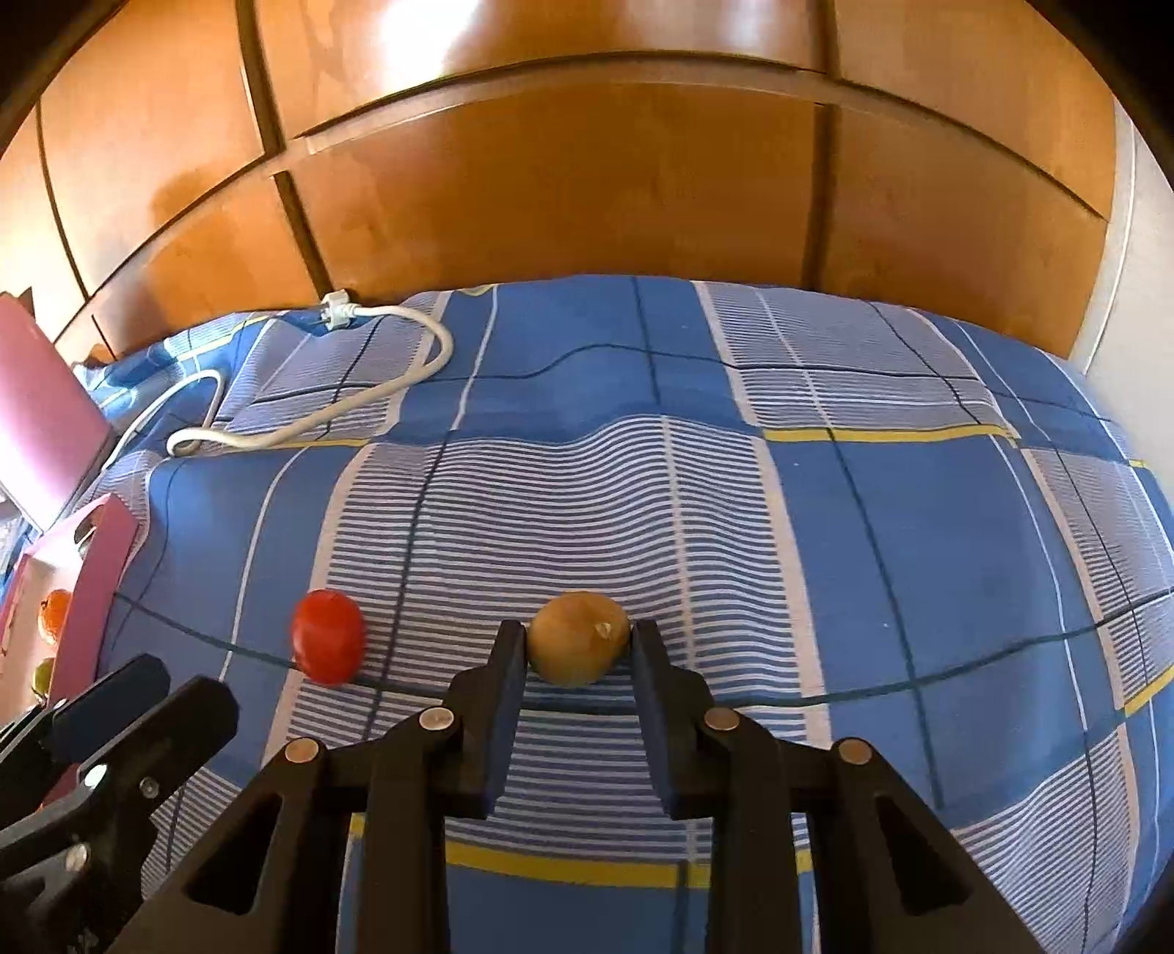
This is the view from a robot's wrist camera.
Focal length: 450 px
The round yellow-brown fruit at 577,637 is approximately 27 millimetres in width.
